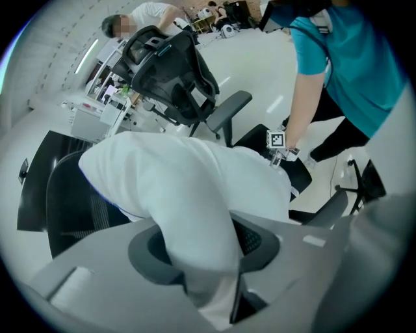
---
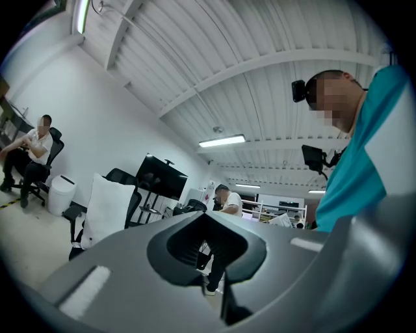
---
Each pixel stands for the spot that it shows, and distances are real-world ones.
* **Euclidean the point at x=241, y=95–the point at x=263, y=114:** 53.6 cm.
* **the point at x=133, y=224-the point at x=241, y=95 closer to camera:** The point at x=241, y=95.
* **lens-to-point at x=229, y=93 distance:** 146.9 cm.
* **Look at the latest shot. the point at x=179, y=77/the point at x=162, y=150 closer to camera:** The point at x=179, y=77.
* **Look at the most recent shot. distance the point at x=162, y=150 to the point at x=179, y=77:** 176.9 cm.
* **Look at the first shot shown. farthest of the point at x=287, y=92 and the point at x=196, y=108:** The point at x=287, y=92.
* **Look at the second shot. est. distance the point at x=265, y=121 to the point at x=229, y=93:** 88.2 cm.
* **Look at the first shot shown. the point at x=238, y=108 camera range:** 38.2 cm.
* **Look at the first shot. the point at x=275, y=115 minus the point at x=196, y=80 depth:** 30.7 cm.
